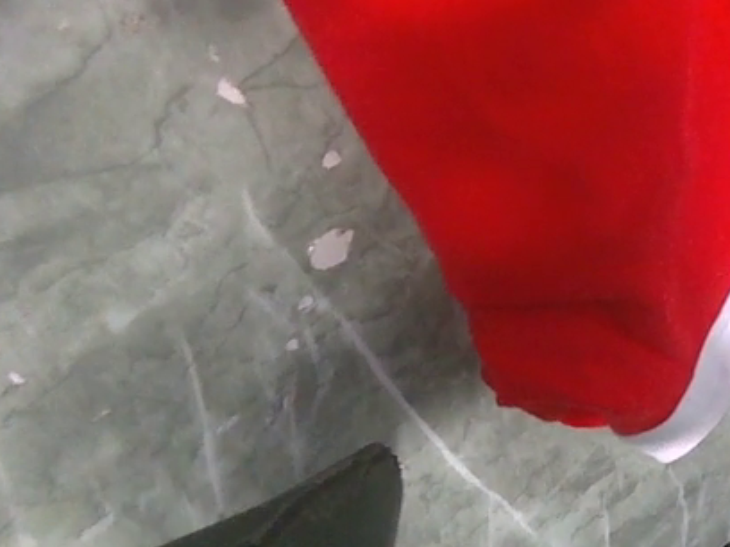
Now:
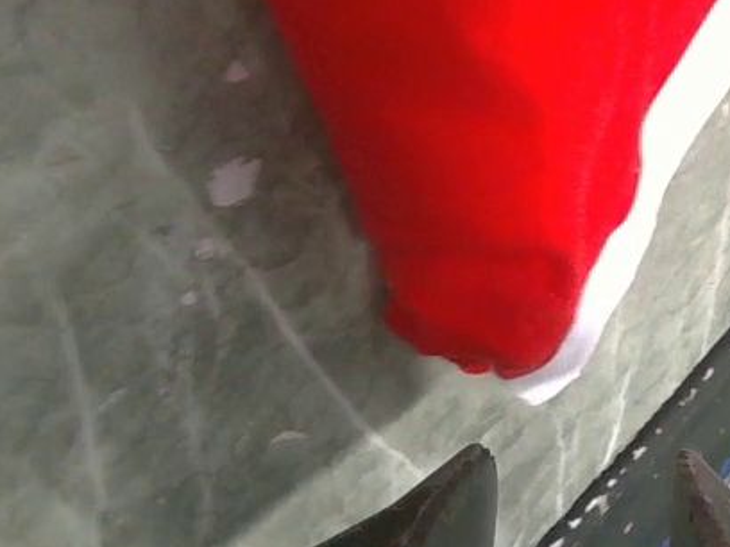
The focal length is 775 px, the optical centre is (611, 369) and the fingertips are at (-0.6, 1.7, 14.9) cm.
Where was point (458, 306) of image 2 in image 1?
[543, 359]
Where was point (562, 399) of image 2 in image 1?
[684, 460]
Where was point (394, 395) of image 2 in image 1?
[490, 441]
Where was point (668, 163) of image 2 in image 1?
out of view
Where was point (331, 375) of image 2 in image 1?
[425, 418]
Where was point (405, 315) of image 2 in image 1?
[490, 366]
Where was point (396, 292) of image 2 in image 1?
[478, 344]
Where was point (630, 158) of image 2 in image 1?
out of view
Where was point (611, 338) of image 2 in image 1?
out of view
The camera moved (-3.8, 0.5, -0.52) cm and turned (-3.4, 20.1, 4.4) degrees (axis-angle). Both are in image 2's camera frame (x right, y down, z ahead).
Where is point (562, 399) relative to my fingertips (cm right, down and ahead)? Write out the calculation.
Match in image 1: (684, 460)
Lens distortion: small
With the camera's turn undone = (684, 460) rotated by (3.4, -20.1, -4.4) degrees = (413, 420)
Shift in x = 413 − 562 = -149 px
Pixels from centre = 413 − 611 = -198 px
Depth = (focal length × move right − pixels from centre × move ahead) / shift = (775 × (-3.8) − (-198) × (-0.52)) / (-149) = (-2945 − 102.96) / (-149) = -3047.96 / (-149) = 20.5 cm
Right of the camera = (x − centre x) × depth / focal length = (562 − 611) × 20.5 / 775 = -1.3 cm
Down from the camera = (y − centre y) × depth / focal length = (399 − 369) × 20.5 / 775 = 0.8 cm
From the fingertips = (right, down, depth) − fingertips = (-1.3, 0.8, 20.5) − (-0.6, 1.7, 14.9) = (-0.7, -0.9, 5.6) cm
Is that point where the fingertips would close? no
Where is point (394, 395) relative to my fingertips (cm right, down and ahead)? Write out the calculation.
Match in image 1: (490, 441)
Lens distortion: small
With the camera's turn undone = (490, 441) rotated by (3.4, -20.1, -4.4) degrees = (189, 422)
Shift in x = 189 − 394 = -205 px
Pixels from centre = 189 − 611 = -422 px
Depth = (focal length × move right − pixels from centre × move ahead) / shift = (775 × (-3.8) − (-422) × (-0.52)) / (-205) = (-2945 − 219.44) / (-205) = -3164.44 / (-205) = 15.4 cm
Right of the camera = (x − centre x) × depth / focal length = (394 − 611) × 15.4 / 775 = -4.3 cm
Down from the camera = (y − centre y) × depth / focal length = (395 − 369) × 15.4 / 775 = 0.5 cm
From the fingertips = (right, down, depth) − fingertips = (-4.3, 0.5, 15.4) − (-0.6, 1.7, 14.9) = (-3.7, -1.2, 0.5) cm
Is that point where the fingertips would close? maybe
